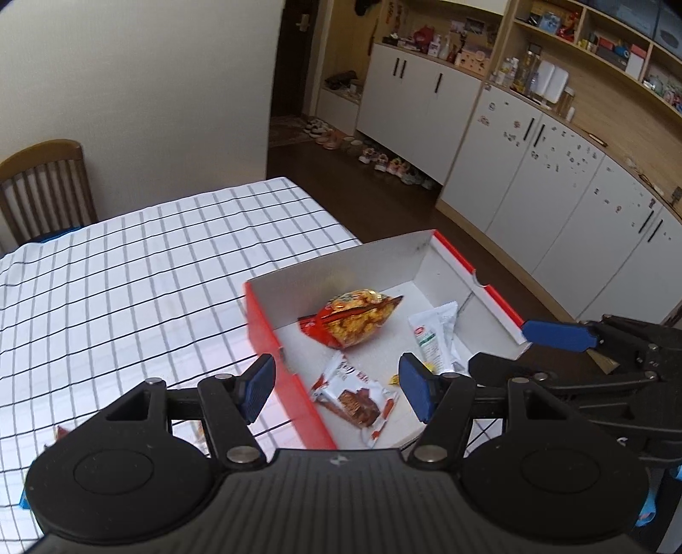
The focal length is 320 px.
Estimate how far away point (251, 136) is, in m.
1.186
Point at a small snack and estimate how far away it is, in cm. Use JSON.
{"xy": [351, 316], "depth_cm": 34.3}
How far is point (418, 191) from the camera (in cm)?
219.7
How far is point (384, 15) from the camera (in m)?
1.708
